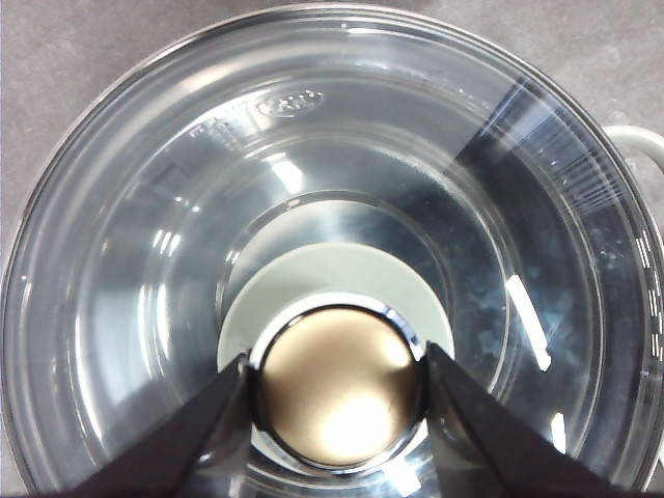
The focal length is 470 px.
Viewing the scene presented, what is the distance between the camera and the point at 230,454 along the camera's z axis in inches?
3.55

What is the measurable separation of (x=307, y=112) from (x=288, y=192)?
0.065 meters

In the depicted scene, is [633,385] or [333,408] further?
[633,385]

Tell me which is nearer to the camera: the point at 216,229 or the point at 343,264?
the point at 343,264

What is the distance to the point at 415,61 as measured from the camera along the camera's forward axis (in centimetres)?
17.8

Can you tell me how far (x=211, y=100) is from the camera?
0.175m

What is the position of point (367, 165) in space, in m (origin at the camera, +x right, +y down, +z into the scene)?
(0.012, -0.044, 0.248)

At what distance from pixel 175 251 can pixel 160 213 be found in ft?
0.098

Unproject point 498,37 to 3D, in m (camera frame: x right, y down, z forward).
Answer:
(0.100, -0.138, 0.311)

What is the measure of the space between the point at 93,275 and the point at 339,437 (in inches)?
5.25

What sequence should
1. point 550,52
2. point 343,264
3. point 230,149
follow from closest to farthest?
point 343,264 < point 230,149 < point 550,52

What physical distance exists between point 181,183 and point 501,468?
17.2 cm

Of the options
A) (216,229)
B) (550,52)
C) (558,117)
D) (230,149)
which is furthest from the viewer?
(550,52)

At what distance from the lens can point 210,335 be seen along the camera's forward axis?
25.7 centimetres

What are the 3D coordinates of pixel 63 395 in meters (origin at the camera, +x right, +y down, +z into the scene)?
(-0.108, 0.056, 0.181)

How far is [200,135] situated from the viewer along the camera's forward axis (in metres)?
0.186

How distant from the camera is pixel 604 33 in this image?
0.311m

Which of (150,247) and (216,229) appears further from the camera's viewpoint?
(216,229)

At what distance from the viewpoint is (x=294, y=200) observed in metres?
0.264

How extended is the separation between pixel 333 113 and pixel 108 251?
108 millimetres

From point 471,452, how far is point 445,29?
14.7 cm

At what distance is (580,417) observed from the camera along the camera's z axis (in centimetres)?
19.2

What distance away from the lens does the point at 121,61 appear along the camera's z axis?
30.6 cm
